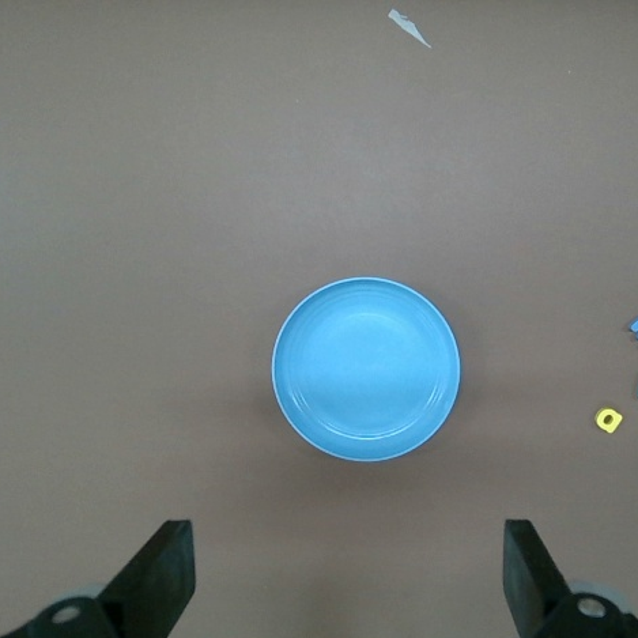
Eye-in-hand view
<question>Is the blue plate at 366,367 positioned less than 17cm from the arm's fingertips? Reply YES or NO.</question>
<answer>NO</answer>
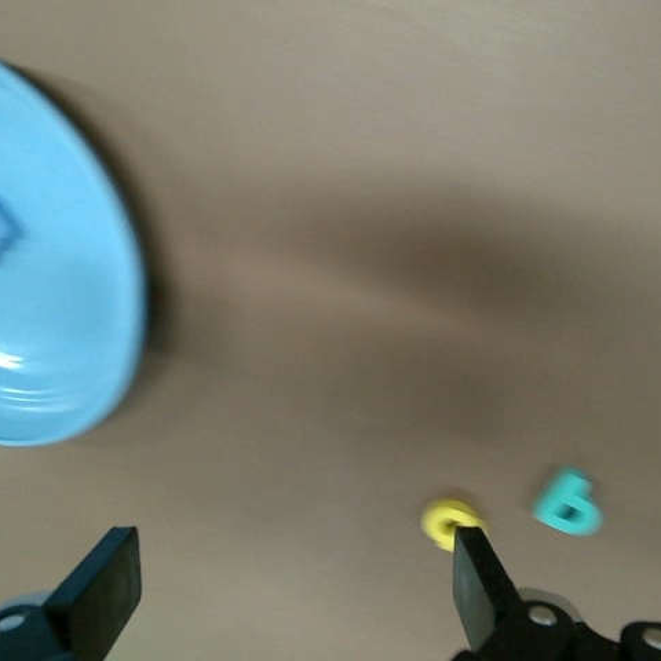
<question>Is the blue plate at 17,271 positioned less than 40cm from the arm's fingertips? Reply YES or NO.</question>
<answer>YES</answer>
